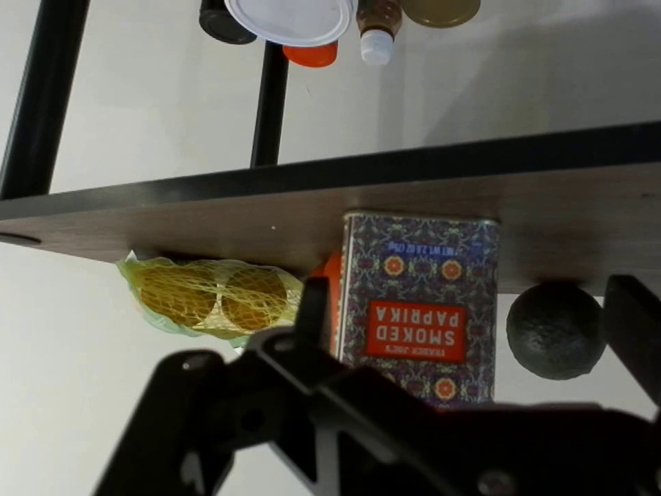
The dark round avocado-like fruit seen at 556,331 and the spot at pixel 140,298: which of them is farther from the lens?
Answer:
spot at pixel 140,298
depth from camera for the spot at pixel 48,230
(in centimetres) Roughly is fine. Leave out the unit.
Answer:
32
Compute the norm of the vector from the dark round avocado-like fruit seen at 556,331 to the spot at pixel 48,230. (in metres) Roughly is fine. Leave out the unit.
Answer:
0.32
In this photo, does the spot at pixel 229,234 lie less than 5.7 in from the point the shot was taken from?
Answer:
No.
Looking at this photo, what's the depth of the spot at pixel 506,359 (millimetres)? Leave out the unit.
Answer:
525
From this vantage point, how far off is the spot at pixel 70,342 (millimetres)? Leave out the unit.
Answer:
958
